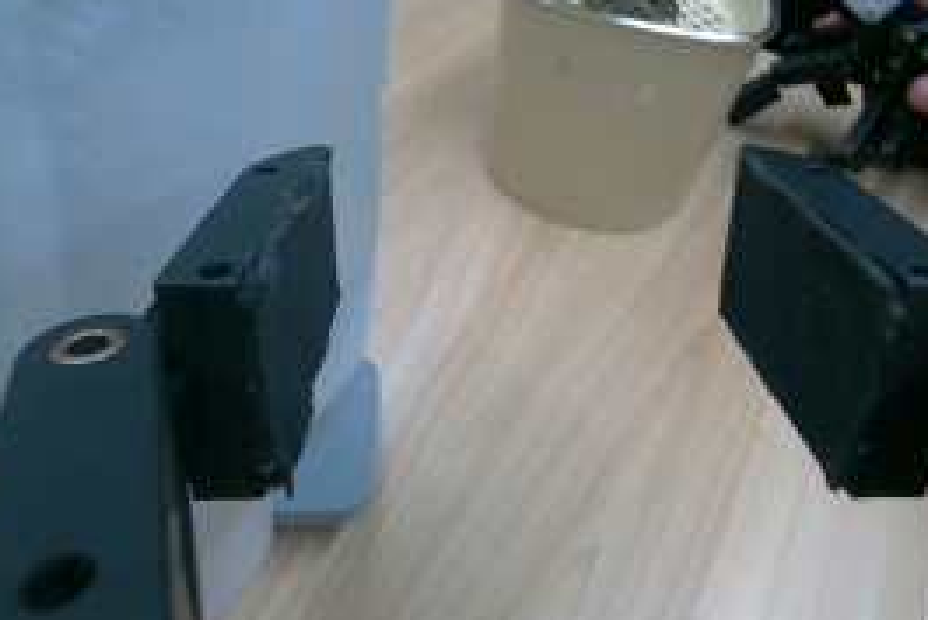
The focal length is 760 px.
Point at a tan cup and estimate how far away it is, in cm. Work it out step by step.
Location: (642, 103)
Endpoints: (499, 48), (728, 99)
Span in the image = sqrt((728 - 499)^2 + (99 - 48)^2) = 235 px
Physical span ≈ 12.0 cm
Distance = focal length * physical span / span in the image = 760 * 12.0 / 235 = 38.8 cm
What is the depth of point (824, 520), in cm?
31.6
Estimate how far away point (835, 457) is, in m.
0.085
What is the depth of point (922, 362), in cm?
7.6
